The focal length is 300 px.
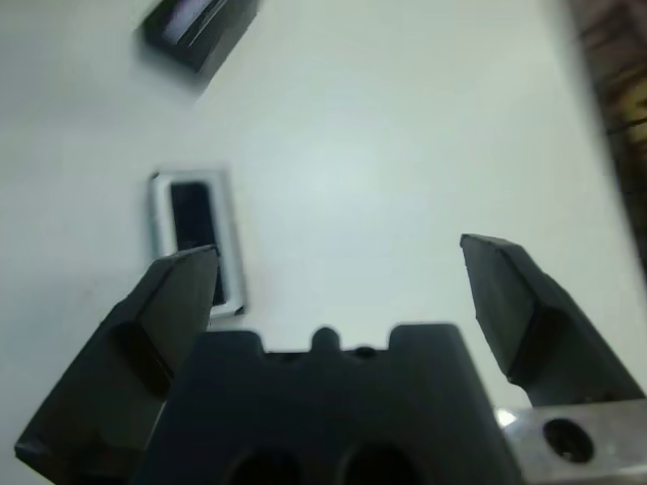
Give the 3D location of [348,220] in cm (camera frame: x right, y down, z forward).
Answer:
(2.3, -2.0, 27.8)

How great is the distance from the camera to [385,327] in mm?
263

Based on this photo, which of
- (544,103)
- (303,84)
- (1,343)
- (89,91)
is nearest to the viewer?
(1,343)

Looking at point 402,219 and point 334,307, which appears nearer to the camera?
point 334,307

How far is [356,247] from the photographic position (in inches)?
10.79

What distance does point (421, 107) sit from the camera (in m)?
0.35

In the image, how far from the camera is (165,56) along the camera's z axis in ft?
0.81

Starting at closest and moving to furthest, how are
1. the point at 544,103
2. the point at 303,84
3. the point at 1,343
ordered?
the point at 1,343 → the point at 303,84 → the point at 544,103

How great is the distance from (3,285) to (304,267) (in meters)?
0.19

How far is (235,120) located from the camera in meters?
0.26

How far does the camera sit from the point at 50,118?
21.4 centimetres

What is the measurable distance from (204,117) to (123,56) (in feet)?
0.23

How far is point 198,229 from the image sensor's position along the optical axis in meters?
0.21

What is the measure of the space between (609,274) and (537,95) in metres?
0.28

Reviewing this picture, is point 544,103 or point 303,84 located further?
point 544,103

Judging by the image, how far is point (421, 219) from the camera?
0.31 meters

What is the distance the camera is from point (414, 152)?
1.079 feet

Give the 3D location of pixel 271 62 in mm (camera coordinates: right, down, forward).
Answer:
(-47, -164, 288)

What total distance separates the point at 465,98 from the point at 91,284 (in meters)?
0.43

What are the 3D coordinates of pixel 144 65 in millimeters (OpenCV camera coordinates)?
(-139, -137, 246)

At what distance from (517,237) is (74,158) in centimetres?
42.7

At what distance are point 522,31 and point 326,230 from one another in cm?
49.3
